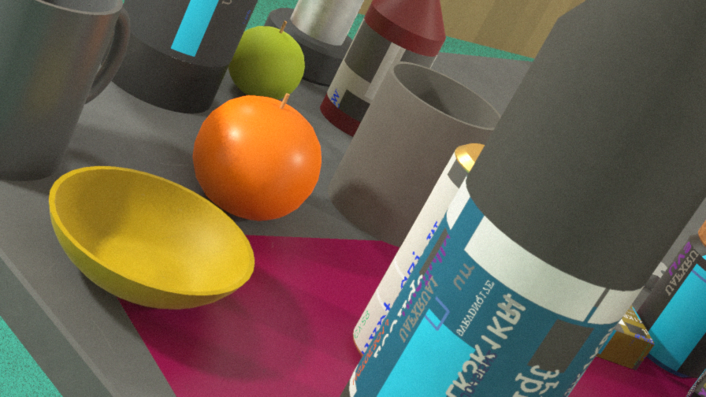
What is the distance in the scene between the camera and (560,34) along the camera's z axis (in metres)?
0.41

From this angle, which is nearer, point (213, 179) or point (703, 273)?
point (213, 179)

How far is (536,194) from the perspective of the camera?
0.40 meters

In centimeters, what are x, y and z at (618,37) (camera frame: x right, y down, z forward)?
(9.8, -6.0, 38.6)

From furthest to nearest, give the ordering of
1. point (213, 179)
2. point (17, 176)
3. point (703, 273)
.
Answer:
point (703, 273), point (213, 179), point (17, 176)

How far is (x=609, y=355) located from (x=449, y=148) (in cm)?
18.5

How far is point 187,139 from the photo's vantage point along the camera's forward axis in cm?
72.9

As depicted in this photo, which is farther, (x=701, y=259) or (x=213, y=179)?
(x=701, y=259)

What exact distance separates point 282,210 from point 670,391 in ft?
1.01

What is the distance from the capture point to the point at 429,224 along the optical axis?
0.55m

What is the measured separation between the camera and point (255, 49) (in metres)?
0.82

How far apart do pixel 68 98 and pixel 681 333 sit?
0.45 metres

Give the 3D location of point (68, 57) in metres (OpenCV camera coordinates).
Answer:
(-0.152, -0.075, 0.556)

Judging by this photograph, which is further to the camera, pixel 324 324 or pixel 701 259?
pixel 701 259

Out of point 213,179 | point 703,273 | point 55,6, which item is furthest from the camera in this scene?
point 703,273

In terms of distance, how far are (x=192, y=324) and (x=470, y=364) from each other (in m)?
0.17

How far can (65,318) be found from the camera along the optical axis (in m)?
0.50

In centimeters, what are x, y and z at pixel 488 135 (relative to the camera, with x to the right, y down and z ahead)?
(9.2, -4.3, 70.8)

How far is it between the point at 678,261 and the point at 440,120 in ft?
0.69

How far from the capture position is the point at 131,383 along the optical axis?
48.3cm

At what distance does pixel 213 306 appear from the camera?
567 mm

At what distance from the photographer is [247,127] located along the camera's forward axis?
625mm

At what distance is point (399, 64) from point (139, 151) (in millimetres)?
195
